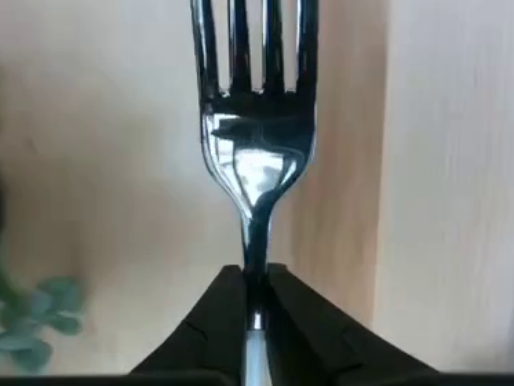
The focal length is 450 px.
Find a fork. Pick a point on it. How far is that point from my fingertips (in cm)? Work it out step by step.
Where the fingertips would meet: pixel (253, 287), depth ≈ 11.0 cm
Fork: pixel (258, 122), depth ≈ 9.5 cm
Forward = object depth - fingertip depth = 9.5 - 11.0 = -1.5 cm
Right of the fingertips ≈ 0.0 cm
Down from the fingertips ≈ -3.8 cm
Distance = sqrt(forward^2 + right^2 + down^2) = sqrt((-1.5)^2 + 0.0^2 + (-3.8)^2) = 4.1 cm
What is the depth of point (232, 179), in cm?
9.9
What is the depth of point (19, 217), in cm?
15.3
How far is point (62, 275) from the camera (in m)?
0.155
